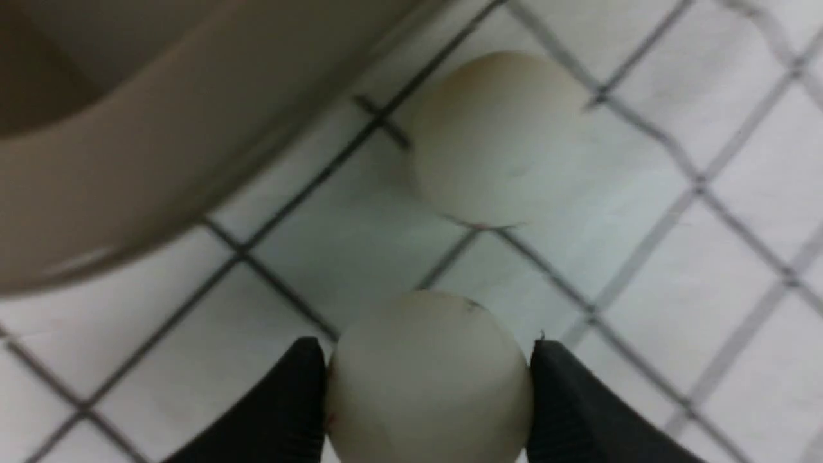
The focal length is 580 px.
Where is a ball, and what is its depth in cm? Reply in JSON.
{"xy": [429, 397], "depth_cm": 9.6}
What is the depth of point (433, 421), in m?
0.095
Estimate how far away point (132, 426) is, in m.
0.139
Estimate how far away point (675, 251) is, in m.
0.167
